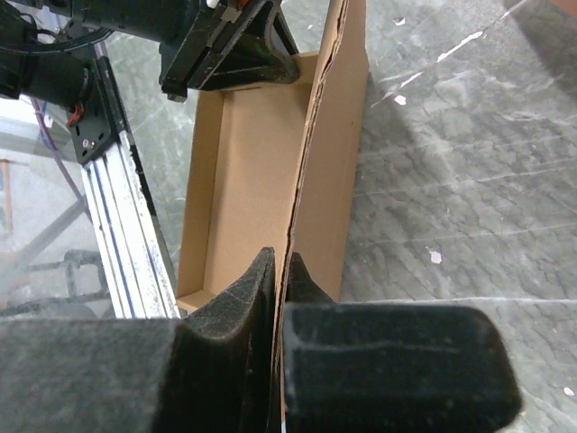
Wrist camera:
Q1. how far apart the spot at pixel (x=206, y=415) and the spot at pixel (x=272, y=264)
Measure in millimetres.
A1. That's roughly 85 mm.

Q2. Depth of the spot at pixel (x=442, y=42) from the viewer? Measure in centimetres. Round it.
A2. Estimated at 24 cm.

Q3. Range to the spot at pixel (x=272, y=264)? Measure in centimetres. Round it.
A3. Looks like 13 cm.

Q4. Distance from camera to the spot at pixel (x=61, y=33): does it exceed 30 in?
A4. No

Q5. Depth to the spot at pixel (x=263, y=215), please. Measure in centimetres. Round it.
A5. The camera is 29 cm from the spot at pixel (x=263, y=215).

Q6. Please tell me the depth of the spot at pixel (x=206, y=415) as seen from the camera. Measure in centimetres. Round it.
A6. It's roughly 5 cm from the lens.

